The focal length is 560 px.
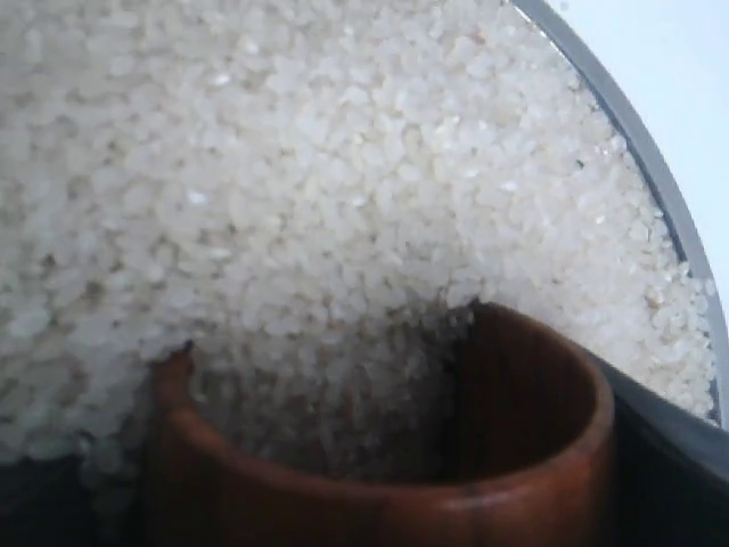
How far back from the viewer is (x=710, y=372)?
14.0 centimetres

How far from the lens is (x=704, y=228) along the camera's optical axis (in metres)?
0.195

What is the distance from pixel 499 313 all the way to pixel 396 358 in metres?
0.023

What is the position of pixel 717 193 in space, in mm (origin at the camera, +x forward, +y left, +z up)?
(199, -124, 20)

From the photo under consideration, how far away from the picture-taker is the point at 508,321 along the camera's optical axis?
112 millimetres

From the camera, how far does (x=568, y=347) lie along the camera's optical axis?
0.328 ft

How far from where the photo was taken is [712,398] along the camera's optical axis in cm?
13.9

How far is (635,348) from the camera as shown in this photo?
138 millimetres

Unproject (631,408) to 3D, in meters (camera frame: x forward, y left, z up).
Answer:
(0.085, -0.040, -0.024)

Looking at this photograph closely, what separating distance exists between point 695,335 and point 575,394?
0.065m

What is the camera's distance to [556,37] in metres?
0.143

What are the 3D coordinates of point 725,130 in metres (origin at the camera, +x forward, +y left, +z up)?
(0.206, -0.132, 0.044)

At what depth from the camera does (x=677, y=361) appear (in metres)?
0.139

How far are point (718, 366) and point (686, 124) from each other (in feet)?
0.322

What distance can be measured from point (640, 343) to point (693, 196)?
0.084 m

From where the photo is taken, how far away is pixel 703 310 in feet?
0.465

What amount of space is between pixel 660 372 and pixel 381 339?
75mm

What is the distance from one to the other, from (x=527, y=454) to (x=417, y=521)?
5.1 centimetres
